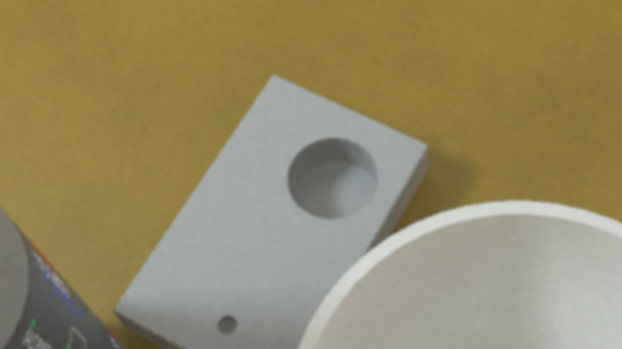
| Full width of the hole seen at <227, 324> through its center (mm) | 6 |
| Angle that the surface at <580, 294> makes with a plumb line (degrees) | 26 |
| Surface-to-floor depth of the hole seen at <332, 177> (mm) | 16 |
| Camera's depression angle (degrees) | 62 |
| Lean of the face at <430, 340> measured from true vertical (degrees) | 38 |
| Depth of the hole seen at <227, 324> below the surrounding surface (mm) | 4 |
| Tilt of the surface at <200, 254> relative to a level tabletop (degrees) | 0 |
